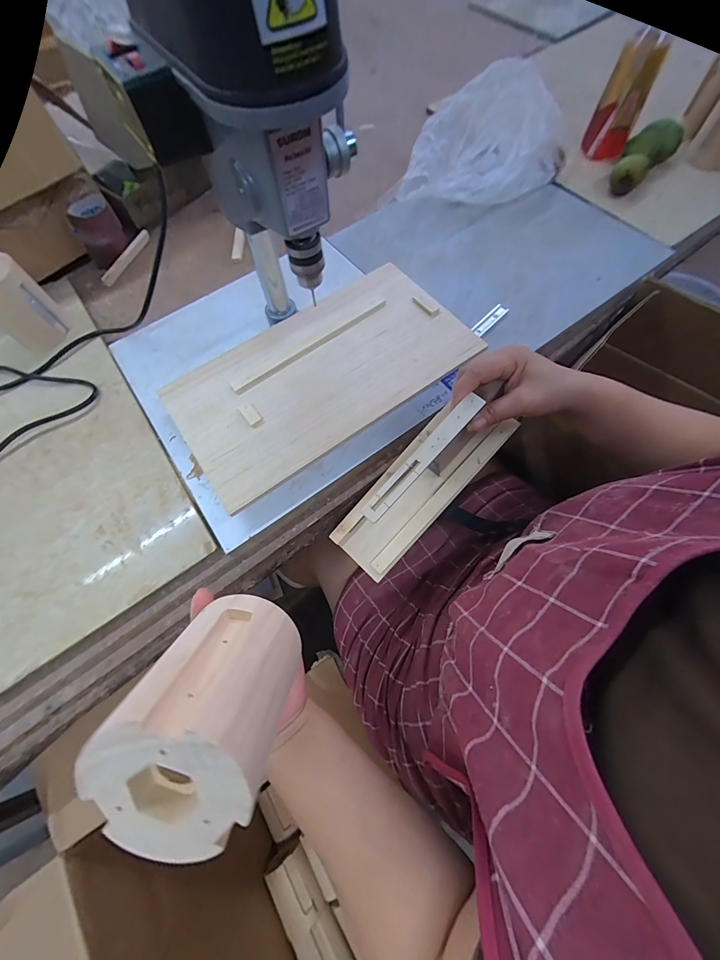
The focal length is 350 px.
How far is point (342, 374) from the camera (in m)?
0.450
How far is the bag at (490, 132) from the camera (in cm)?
58.7
